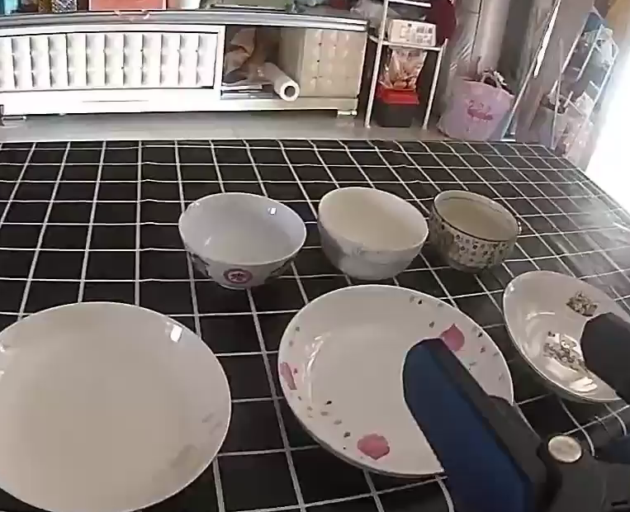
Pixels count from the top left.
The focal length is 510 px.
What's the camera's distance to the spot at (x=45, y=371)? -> approx. 32.7 cm
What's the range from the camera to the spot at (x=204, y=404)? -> approx. 33.5 cm
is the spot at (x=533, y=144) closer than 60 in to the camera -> yes
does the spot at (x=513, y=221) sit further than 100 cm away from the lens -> no
